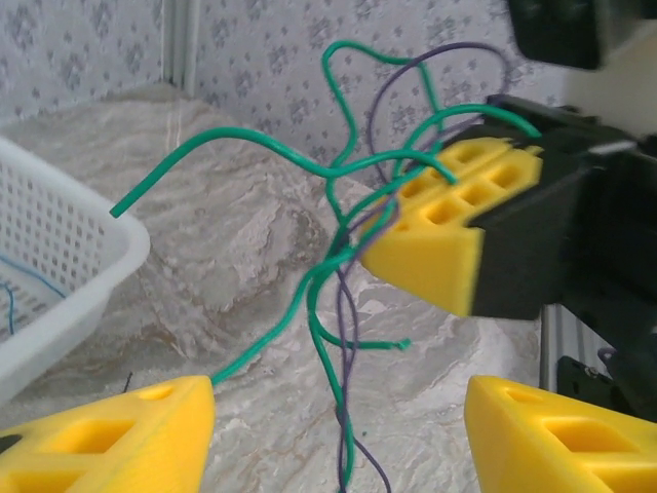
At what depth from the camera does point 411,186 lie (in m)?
0.15

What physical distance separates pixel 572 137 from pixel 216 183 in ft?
1.54

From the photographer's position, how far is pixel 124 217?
29.6cm

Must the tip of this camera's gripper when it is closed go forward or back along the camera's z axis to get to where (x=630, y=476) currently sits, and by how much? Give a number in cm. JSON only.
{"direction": "back", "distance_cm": 3.5}

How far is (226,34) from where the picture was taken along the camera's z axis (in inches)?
26.66

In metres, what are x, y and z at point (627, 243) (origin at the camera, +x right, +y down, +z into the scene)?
(0.095, -0.001, 0.128)

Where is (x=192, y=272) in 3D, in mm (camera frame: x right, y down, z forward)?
(-145, 26, 413)

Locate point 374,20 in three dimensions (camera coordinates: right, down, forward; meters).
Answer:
(0.059, -0.327, 0.576)

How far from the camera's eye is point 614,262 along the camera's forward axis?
0.13 m

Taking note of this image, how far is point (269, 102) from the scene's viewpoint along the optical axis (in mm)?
713

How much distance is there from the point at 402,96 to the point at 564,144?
528 millimetres

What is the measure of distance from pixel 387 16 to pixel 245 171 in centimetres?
29.7

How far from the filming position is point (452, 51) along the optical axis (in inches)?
21.94

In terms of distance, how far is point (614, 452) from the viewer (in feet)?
0.20

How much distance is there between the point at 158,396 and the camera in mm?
80

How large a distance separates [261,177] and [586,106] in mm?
471

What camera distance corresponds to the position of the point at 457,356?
1.430 ft

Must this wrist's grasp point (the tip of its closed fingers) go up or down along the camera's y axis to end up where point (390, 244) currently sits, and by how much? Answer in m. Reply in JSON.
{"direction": "up", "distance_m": 0.036}

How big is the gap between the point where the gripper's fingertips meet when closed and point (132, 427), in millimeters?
44

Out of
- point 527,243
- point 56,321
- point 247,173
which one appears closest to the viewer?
point 527,243

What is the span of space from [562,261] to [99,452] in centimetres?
14.3

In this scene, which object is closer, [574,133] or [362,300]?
[574,133]

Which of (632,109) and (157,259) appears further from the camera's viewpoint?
(157,259)

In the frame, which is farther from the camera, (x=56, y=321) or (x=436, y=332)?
(x=436, y=332)

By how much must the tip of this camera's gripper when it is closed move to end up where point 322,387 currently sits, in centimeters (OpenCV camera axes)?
(-1.1, 9.2, 27.0)

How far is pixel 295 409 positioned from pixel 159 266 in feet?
0.65

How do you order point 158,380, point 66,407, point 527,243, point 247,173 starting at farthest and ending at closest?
point 247,173 → point 158,380 → point 66,407 → point 527,243
